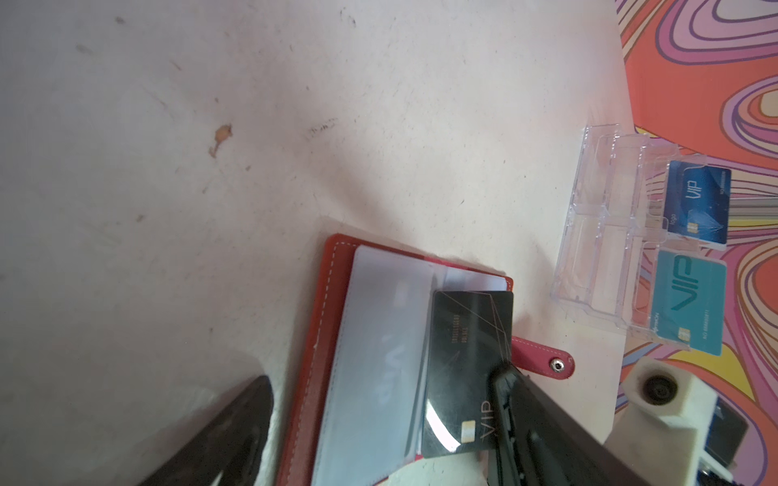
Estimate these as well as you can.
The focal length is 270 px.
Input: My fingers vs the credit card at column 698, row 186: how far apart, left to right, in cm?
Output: Approximately 33.8 centimeters to the right.
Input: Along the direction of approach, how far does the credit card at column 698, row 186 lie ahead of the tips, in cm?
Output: 22.7 centimeters from the fingertips.
